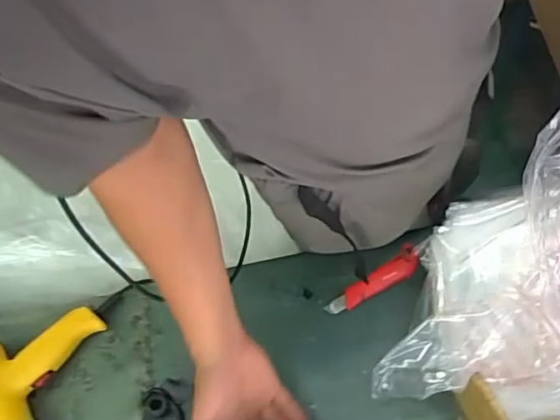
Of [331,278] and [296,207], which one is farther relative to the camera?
[331,278]

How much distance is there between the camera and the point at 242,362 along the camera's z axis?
62.3 centimetres

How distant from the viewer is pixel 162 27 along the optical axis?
258 millimetres

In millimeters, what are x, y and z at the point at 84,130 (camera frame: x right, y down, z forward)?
(-124, -49, 384)

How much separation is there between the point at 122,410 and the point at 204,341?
293 millimetres

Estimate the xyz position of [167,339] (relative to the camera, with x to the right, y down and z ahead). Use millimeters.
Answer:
(-162, 193, 799)

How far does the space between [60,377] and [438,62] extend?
706mm

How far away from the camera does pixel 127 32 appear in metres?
0.255

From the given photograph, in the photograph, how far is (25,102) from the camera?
0.283 meters

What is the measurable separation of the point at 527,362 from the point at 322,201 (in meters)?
0.316

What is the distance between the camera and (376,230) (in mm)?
649

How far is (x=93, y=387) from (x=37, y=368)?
78mm

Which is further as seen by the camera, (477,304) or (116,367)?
(116,367)

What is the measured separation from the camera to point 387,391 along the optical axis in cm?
64.4

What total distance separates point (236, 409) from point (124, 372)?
25.0cm

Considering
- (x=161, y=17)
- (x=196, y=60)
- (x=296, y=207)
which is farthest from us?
(x=296, y=207)

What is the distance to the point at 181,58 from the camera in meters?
0.277

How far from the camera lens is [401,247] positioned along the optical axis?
2.545 feet

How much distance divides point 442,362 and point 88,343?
1.709 ft

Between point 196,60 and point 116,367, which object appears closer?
point 196,60

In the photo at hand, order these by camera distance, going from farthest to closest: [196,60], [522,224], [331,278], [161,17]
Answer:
[331,278] > [522,224] > [196,60] > [161,17]

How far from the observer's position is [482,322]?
24.36 inches

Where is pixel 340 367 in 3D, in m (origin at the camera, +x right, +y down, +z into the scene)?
(0.087, 0.227, 0.737)
